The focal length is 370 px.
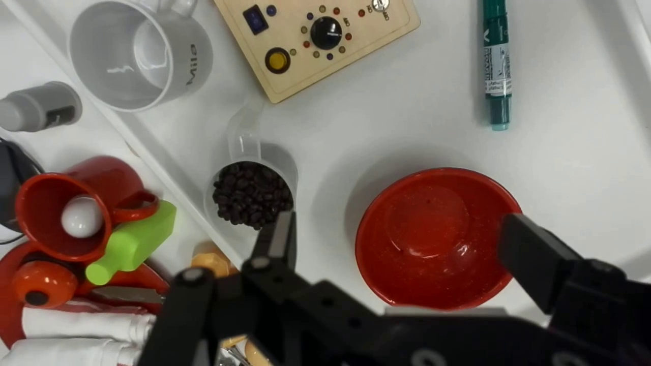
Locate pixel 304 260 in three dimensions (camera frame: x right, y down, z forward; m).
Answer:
(-0.024, 0.090, 0.440)

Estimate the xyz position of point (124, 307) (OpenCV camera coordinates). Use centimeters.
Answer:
(-25.2, 15.6, 47.0)

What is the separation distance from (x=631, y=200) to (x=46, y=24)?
0.61 metres

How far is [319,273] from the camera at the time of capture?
1.462 ft

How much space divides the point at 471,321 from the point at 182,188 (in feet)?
1.20

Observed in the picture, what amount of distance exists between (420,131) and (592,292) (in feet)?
0.98

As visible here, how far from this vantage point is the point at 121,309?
46.8 centimetres

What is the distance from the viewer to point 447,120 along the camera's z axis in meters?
0.38

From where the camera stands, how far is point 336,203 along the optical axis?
413 millimetres

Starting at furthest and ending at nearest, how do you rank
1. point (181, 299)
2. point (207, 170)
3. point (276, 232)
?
1. point (207, 170)
2. point (276, 232)
3. point (181, 299)

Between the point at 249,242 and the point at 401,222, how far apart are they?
17.6 cm

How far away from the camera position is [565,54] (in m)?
0.35

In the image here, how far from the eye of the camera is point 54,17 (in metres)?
0.36

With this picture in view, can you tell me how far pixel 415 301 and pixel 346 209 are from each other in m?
0.12

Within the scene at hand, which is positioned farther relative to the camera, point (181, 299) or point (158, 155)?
point (158, 155)

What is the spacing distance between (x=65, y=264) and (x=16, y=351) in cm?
11.6

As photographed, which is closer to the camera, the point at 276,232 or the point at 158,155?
the point at 276,232

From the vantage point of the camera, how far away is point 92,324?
0.45 metres

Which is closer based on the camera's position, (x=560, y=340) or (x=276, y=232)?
(x=560, y=340)

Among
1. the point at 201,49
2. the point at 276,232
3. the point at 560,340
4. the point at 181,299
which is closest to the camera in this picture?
the point at 560,340

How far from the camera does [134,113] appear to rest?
15.42 inches

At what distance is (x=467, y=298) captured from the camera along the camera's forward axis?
0.39 metres

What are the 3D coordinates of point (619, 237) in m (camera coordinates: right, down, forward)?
(0.323, 0.059, 0.410)
